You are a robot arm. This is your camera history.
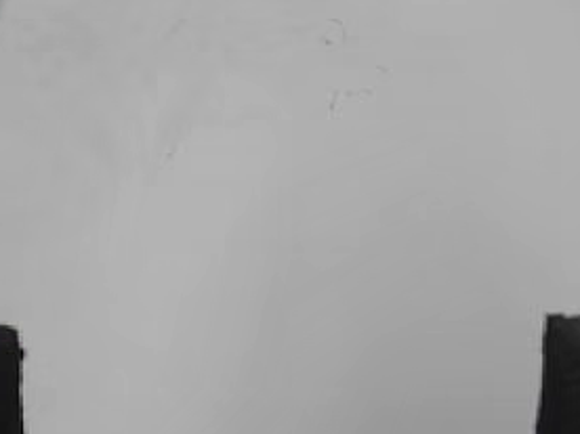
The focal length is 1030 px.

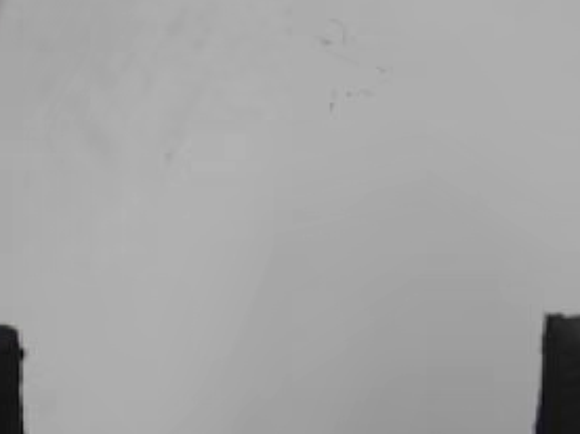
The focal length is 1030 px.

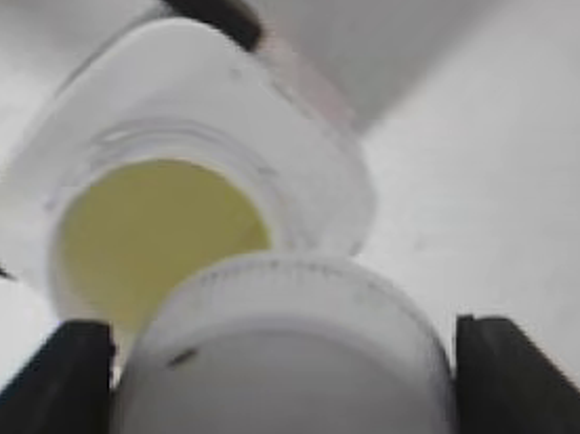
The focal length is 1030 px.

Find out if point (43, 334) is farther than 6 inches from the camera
yes
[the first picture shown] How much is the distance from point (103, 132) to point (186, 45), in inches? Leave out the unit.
2.5
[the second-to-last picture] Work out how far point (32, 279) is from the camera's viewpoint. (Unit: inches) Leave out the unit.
15.7
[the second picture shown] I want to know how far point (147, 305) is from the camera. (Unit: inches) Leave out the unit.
15.5
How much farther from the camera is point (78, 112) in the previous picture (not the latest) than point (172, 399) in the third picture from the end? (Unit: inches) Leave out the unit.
2.9
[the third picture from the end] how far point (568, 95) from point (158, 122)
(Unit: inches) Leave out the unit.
7.3
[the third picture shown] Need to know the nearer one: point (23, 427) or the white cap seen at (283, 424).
point (23, 427)
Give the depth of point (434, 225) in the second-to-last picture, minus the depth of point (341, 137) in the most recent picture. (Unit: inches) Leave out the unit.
9.6
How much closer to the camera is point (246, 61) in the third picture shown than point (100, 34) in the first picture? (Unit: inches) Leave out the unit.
11.9
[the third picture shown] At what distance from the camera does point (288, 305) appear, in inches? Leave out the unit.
4.6
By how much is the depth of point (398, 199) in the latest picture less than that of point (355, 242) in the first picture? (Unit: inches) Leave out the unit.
5.6
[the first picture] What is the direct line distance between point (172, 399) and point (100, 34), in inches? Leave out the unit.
7.3
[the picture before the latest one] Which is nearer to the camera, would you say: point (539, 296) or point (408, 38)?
point (539, 296)
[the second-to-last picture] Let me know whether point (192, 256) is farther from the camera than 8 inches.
yes
